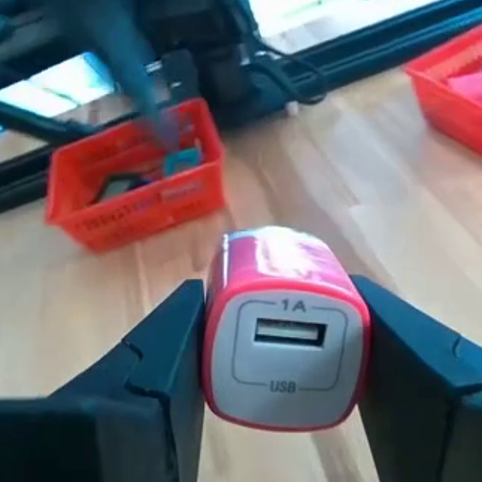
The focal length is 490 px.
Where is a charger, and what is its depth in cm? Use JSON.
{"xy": [288, 312], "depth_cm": 8.5}
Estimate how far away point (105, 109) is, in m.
0.621
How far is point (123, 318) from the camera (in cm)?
37.0
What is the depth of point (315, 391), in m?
0.087
